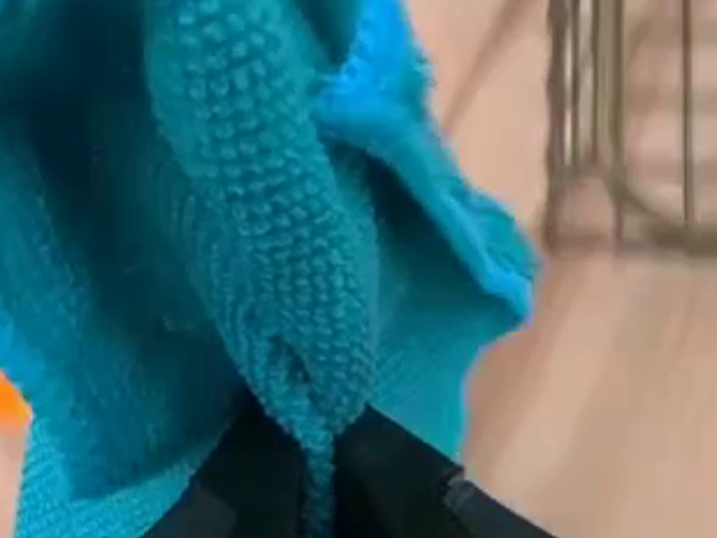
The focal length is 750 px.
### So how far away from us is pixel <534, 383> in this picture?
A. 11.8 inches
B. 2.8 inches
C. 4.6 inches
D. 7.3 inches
A.

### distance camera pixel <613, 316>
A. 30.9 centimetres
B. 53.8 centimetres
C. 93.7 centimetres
A.

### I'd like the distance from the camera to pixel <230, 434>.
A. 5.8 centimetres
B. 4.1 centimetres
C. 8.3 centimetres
C.

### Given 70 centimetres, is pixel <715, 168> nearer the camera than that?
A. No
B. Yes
B.

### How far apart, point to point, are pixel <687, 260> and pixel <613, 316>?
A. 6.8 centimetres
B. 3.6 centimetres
B.

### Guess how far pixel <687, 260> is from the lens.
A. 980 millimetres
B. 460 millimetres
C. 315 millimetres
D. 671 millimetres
C.

